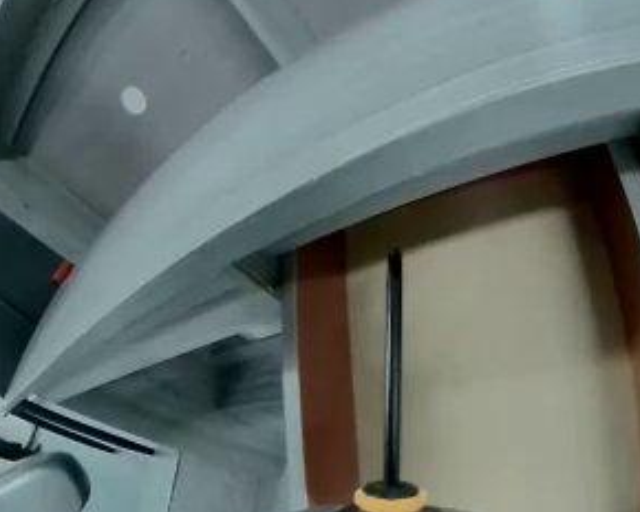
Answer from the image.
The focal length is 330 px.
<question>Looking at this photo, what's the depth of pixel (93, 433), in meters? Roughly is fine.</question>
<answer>The range from the camera to pixel (93, 433) is 0.77 m.</answer>
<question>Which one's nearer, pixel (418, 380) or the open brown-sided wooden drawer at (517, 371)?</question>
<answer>Of pixel (418, 380) and the open brown-sided wooden drawer at (517, 371), nearest the camera position is the open brown-sided wooden drawer at (517, 371).</answer>
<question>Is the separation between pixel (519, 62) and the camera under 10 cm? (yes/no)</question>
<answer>yes</answer>
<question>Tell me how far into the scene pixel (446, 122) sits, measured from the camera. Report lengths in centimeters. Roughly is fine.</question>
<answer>Pixel (446, 122) appears at a camera distance of 7 cm.</answer>
